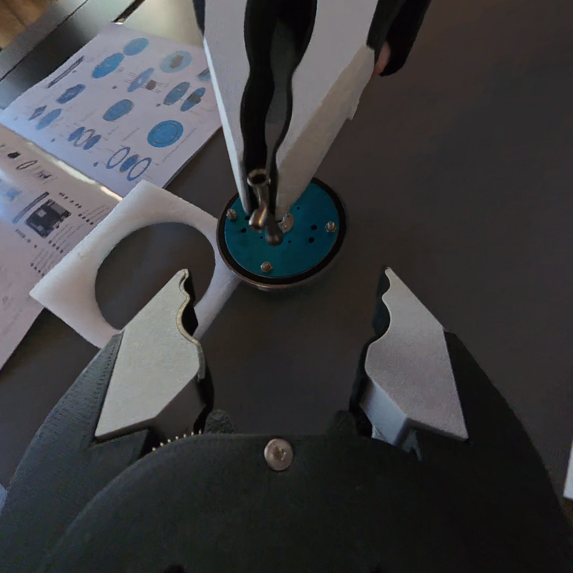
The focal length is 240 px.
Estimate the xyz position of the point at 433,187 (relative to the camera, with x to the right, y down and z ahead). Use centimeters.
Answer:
(11.6, -7.8, 19.0)

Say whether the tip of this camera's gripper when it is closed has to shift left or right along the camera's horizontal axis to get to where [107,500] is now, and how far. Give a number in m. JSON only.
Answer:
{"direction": "left", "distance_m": 0.032}

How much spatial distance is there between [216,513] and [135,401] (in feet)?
0.120

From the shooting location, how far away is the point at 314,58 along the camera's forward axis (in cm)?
7.9

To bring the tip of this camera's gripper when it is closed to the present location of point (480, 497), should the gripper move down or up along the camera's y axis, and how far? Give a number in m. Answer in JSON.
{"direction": "down", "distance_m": 0.056}

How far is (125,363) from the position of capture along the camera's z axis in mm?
75

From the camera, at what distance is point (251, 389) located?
16.0cm

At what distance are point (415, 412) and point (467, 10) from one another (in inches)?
15.75

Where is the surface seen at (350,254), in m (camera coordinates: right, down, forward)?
(0.048, -0.024, 0.182)

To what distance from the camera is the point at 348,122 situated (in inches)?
8.81

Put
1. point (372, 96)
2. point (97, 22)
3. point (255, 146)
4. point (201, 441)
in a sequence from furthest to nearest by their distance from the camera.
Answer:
point (97, 22), point (372, 96), point (255, 146), point (201, 441)

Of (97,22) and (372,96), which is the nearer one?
(372,96)

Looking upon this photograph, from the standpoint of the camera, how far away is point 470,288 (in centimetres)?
16.2

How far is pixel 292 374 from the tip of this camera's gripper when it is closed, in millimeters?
73

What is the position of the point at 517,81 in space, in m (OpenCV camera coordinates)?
(0.203, -0.180, 0.211)

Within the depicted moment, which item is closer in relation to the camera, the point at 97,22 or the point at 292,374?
the point at 292,374

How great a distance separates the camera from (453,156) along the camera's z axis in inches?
7.74

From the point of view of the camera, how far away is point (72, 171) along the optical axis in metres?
0.250

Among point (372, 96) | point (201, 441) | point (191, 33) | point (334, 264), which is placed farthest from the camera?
point (191, 33)

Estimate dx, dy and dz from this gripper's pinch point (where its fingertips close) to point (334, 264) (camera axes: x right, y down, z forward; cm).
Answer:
(3.7, -0.2, 2.8)

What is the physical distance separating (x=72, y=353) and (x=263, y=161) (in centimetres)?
20.4

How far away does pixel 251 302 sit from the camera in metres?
0.180

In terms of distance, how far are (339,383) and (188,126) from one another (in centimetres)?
28.5

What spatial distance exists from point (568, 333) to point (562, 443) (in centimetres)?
6.3

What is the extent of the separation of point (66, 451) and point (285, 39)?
15.7cm

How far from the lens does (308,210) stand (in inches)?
6.65

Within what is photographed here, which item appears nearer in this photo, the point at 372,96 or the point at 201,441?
the point at 201,441
